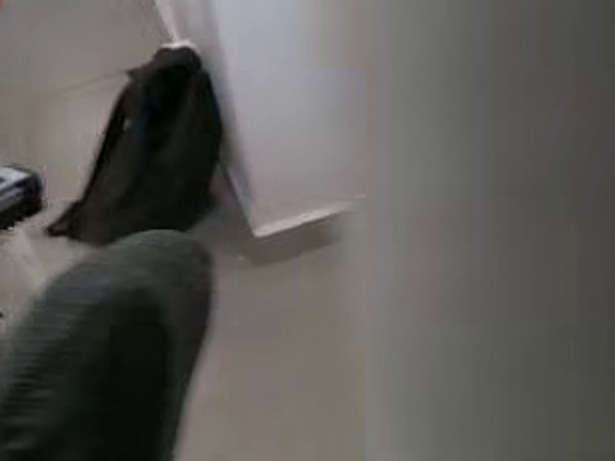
[INFO] depth reading for point <26, 400> (cm): 6.8
[INFO] point <12, 182> vs point <84, 346> depth delta (cm): 14.4
[INFO] camera-to-point <200, 272> distance (cm): 8.8
[INFO] point <134, 336> camera range (cm): 7.7
[INFO] measured depth of point <54, 302> (cm): 6.8
